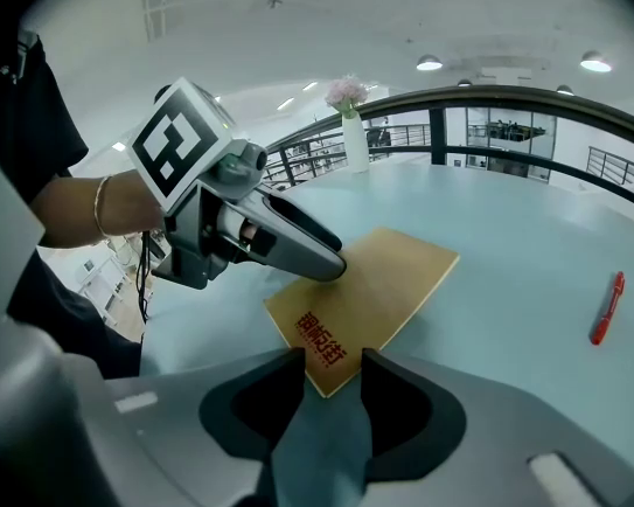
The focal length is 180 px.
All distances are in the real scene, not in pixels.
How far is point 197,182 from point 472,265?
0.792ft

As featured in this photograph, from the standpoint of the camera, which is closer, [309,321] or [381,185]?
[309,321]

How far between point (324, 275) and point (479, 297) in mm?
134

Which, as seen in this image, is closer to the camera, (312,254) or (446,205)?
(312,254)

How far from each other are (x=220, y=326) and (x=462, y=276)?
0.254 metres

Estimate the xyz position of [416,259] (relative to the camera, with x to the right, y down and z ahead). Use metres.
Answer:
(0.085, 0.005, 0.137)

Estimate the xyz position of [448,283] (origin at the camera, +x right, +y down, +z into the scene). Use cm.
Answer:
(11.3, 2.5, 12.6)

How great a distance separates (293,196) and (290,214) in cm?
35.3

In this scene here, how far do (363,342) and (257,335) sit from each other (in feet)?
0.324

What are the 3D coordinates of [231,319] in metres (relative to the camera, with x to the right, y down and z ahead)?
(-0.096, 0.072, 0.180)

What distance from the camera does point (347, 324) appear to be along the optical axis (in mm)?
122

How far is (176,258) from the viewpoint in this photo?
138mm

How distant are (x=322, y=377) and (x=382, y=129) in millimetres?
5733

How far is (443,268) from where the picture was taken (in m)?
0.128

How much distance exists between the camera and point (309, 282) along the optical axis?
154 millimetres

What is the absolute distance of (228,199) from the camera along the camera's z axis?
4.63 inches

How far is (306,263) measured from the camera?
139mm

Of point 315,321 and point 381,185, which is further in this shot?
point 381,185

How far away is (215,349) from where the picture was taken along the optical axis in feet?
0.500

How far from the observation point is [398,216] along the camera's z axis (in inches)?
9.96

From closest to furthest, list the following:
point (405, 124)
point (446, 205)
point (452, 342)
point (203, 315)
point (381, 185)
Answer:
point (452, 342) → point (203, 315) → point (446, 205) → point (381, 185) → point (405, 124)

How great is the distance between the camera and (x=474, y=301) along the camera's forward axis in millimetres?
105

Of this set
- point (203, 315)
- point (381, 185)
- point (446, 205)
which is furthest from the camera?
point (381, 185)
